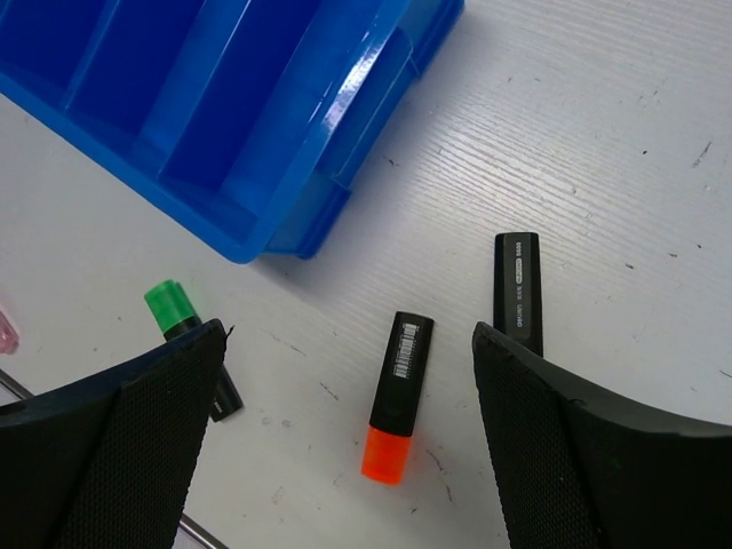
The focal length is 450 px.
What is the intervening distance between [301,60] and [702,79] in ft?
0.759

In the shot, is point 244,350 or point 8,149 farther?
point 8,149

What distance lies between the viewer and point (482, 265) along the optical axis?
268 millimetres

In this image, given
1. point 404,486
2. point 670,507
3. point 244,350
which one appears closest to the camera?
point 670,507

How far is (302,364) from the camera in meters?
0.302

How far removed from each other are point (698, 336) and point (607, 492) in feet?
0.728

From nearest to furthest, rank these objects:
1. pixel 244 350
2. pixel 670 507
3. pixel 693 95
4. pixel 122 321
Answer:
pixel 670 507, pixel 693 95, pixel 244 350, pixel 122 321

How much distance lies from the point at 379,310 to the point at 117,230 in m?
0.216

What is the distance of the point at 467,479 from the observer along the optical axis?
0.895 ft

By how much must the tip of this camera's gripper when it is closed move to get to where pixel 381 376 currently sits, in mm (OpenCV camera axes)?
(16, 42, 126)

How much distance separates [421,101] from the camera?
0.277m

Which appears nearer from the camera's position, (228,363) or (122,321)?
(228,363)

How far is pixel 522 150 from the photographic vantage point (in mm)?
261

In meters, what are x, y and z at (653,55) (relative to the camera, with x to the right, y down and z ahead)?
(0.156, -0.123, 0.241)

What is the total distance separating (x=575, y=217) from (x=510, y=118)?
0.069m

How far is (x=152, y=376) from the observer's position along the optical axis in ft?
0.328

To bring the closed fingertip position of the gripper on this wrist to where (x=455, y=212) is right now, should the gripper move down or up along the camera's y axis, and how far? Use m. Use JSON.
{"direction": "up", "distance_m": 0.059}

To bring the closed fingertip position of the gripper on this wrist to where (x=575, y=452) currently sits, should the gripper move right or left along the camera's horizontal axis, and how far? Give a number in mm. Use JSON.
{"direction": "right", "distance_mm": 42}

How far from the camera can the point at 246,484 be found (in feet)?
1.037

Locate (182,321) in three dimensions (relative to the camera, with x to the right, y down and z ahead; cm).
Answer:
(-12.8, 2.8, 31.2)

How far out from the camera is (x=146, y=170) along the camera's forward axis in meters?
0.245

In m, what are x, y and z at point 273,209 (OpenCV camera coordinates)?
(-0.044, -0.034, 0.214)

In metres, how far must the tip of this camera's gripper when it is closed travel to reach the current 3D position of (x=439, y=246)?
0.141

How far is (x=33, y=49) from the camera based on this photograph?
313 mm

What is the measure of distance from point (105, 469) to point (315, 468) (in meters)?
0.237

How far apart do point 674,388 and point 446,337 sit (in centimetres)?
12.5
